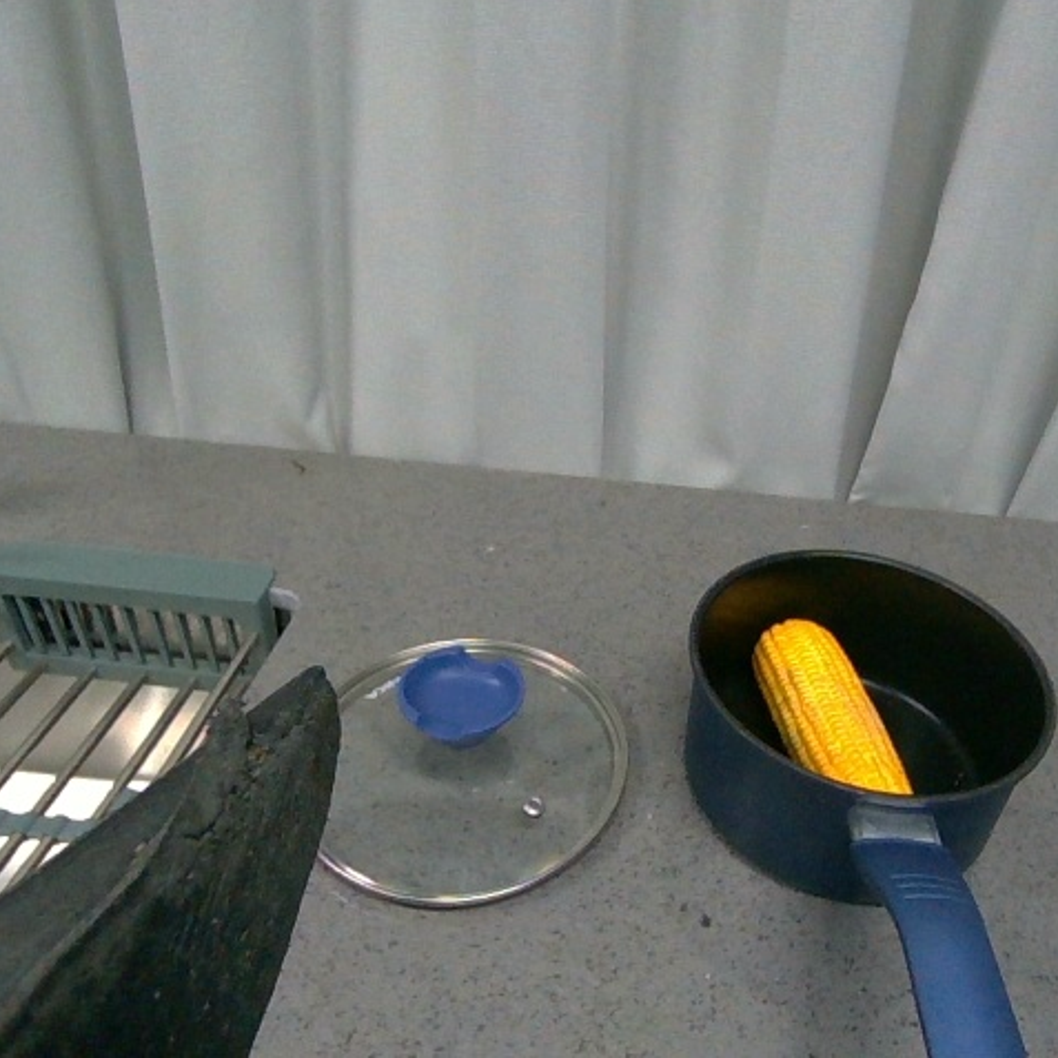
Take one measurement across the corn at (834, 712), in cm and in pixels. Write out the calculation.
Actual size ~ 4.6 cm
Edges: (784, 738), (868, 696)
Size in pixels = sqrt((868 - 784)**2 + (738 - 696)**2) = 94 px
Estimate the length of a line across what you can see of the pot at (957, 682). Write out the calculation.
Actual size ~ 13.9 cm
Edges: (691, 785), (996, 814)
Size in pixels = sqrt((996 - 691)**2 + (814 - 785)**2) = 306 px
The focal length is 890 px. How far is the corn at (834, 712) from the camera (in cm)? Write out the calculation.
Depth = focal length * actual size / size in pixels = 890 * 4.6 / 94 = 43.6 cm
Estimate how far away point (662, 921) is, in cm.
39.2
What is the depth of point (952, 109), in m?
0.557
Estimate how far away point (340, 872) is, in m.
0.399
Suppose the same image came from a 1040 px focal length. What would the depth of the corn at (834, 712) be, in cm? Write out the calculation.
Depth = focal length * actual size / size in pixels = 1040 * 4.6 / 94 = 50.9 cm
